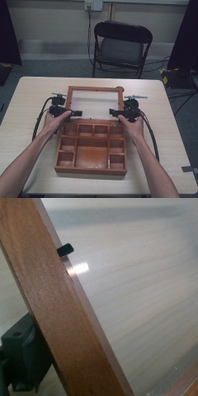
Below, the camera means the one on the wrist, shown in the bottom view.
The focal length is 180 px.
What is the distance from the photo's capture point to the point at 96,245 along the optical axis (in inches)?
6.59

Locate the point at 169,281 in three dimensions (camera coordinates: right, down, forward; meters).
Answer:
(0.075, -0.016, 0.185)

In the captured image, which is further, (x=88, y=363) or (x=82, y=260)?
(x=82, y=260)

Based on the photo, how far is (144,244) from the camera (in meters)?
0.196

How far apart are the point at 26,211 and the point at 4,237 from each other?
0.046 ft

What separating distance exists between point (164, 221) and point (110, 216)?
0.087m

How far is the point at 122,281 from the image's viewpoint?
0.160m

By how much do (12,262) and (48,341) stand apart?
32 millimetres

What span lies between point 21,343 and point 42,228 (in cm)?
4.6

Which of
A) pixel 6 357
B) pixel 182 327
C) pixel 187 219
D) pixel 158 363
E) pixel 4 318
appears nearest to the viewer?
pixel 6 357

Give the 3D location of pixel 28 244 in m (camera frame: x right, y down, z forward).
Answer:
(-0.027, -0.020, 0.072)

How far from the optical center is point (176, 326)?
160mm

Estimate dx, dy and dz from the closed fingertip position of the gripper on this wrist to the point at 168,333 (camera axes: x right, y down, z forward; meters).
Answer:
(0.042, 0.026, 0.042)

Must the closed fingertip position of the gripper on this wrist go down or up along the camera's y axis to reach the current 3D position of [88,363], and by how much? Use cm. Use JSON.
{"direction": "down", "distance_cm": 1.9}

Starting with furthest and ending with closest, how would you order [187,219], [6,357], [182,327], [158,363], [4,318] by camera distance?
[187,219]
[182,327]
[158,363]
[4,318]
[6,357]

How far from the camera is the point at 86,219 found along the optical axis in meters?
0.177

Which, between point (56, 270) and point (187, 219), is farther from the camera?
point (187, 219)

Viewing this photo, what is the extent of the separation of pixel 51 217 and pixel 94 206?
0.054 m

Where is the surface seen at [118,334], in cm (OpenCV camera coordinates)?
(1.5, 2.9, 13.5)

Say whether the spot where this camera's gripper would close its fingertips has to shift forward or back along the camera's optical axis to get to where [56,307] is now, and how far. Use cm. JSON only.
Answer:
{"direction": "back", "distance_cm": 4.2}

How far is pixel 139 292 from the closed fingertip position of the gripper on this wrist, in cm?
5.5

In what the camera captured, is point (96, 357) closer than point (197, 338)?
Yes

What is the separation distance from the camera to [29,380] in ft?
0.219

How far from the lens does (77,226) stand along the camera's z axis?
0.553ft

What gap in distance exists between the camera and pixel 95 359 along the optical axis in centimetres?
6.9

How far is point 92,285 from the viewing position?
0.479 feet

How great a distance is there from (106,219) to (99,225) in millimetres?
17
